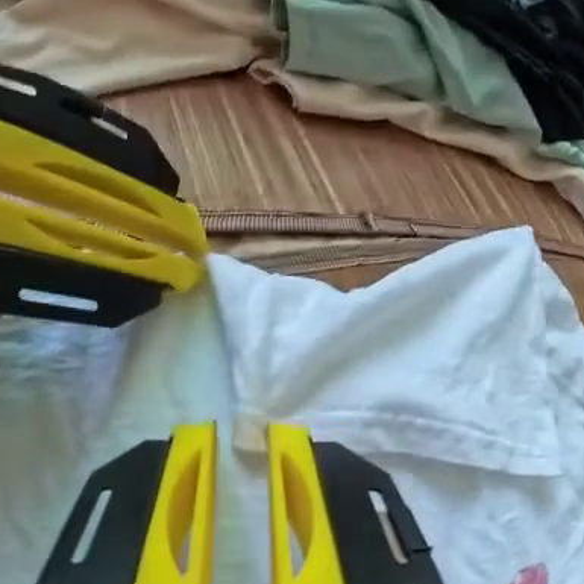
Tell me the distance from the viewpoint to the spot at pixel (99, 436). A rough figure will do.

15 centimeters.

Which is closer: the spot at pixel (580, 273), the spot at pixel (454, 349)?

The spot at pixel (454, 349).

What distance is the spot at pixel (8, 163) from the camera at? A rough figure will do.

10 centimeters.

I'd like to know the distance between the spot at pixel (346, 379) and the spot at pixel (99, 436). A rough figure will do.

11 centimeters.

